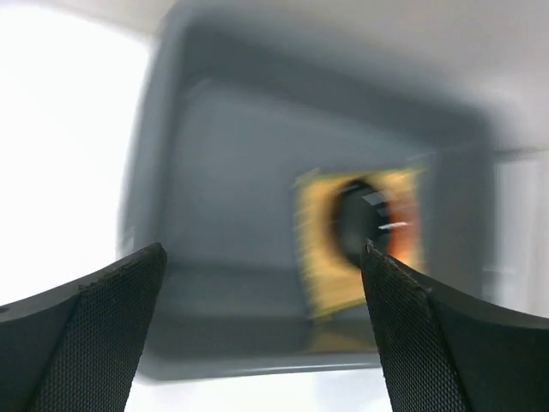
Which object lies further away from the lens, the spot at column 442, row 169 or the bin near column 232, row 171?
the spot at column 442, row 169
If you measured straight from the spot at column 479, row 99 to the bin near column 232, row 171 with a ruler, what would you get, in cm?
about 35.1 cm
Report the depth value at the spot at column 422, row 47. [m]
about 0.384 m
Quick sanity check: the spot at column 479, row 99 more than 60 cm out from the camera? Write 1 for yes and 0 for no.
0
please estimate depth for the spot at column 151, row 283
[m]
about 0.133 m
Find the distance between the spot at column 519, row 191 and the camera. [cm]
about 71.0 cm
